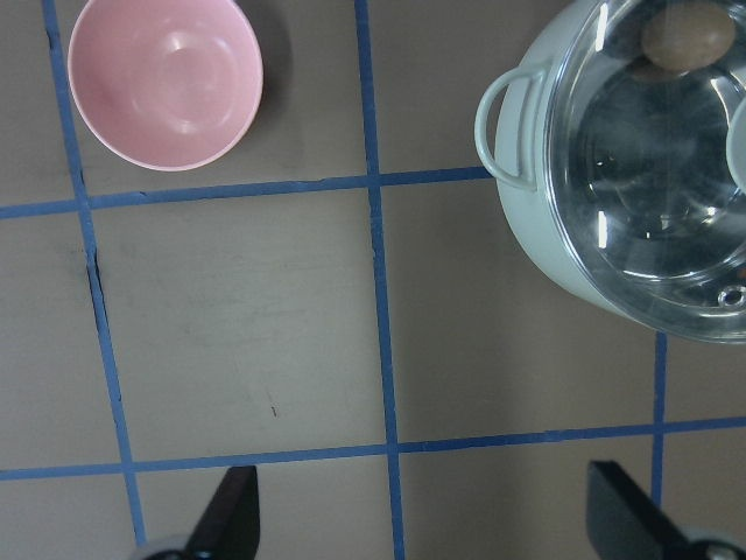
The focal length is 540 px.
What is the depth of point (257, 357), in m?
0.466
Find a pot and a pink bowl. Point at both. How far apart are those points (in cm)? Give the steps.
Pot: pixel (614, 160), depth ≈ 40.1 cm
Pink bowl: pixel (167, 75), depth ≈ 41.2 cm
Offset in the image plane ≈ 34.4 cm
Depth offset = 41.2 - 40.1 = 1.1 cm
Distance = √(offset in the image plane² + depth offset²) = √(34.4² + 1.1²) = 34.4 cm
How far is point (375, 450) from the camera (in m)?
0.482
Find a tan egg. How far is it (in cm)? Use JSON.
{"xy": [688, 35], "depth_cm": 34.7}
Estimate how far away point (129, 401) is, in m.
0.473
